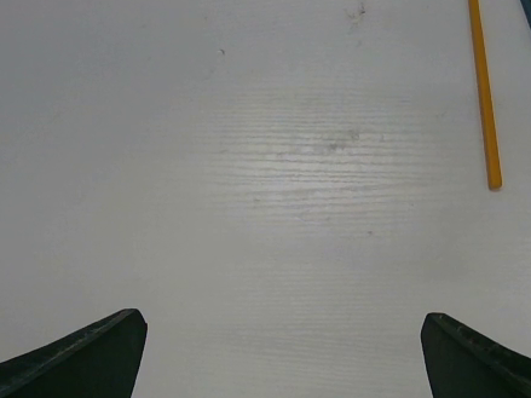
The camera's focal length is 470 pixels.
### Which direction, left or right, in the camera's frame, would you tell someone to slide the yellow chopstick at <480, 57> so it sits level with the gripper side to side?
A: right B: left
B

### Sweeping sideways from the photo's centre, which direction gets you to the yellow chopstick at <480, 57> before you hit the edge, left or right?
A: right B: left
A

